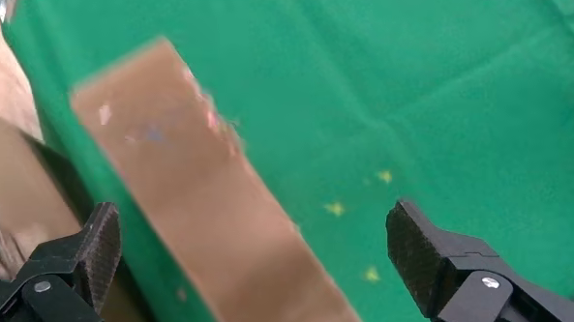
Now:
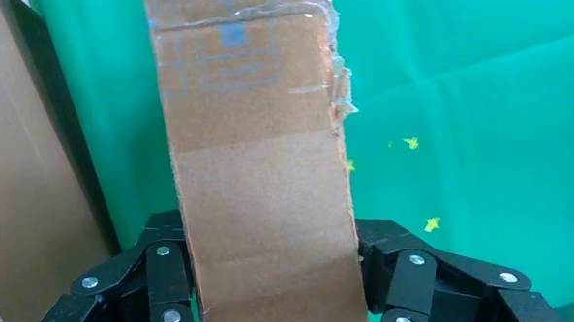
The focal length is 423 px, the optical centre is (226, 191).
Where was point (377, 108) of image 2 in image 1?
[344, 155]
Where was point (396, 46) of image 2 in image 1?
[345, 104]
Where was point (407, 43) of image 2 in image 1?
[353, 99]
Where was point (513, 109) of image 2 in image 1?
[460, 128]
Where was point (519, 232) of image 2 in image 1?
[509, 230]
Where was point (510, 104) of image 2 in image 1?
[456, 125]
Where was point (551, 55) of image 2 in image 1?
[473, 79]
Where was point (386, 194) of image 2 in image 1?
[377, 225]
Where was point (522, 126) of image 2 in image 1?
[473, 139]
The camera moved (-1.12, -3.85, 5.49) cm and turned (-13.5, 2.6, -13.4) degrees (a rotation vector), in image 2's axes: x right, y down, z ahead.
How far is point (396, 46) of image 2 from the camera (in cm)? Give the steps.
Same point in image 1: (345, 104)
Lens distortion: small
Without the rotation = (345, 104) rotated by (13.5, -2.6, 13.4) degrees = (362, 26)
Shift in x = 362 - 396 = -34 px
Pixels from centre = 362 - 226 = 136 px
Depth = (focal length * move right - pixels from centre * move ahead) / shift = (423 * (-1.12) - 136 * 5.49) / (-34) = (-473.76 - 746.64) / (-34) = -1220.4 / (-34) = 35.9 cm
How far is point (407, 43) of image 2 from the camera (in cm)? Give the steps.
Same point in image 1: (353, 99)
Lens distortion: small
Without the rotation = (353, 99) rotated by (13.5, -2.6, 13.4) degrees = (372, 23)
Shift in x = 372 - 407 = -35 px
Pixels from centre = 372 - 226 = 146 px
Depth = (focal length * move right - pixels from centre * move ahead) / shift = (423 * (-1.12) - 146 * 5.49) / (-35) = (-473.76 - 801.54) / (-35) = -1275.3 / (-35) = 36.4 cm
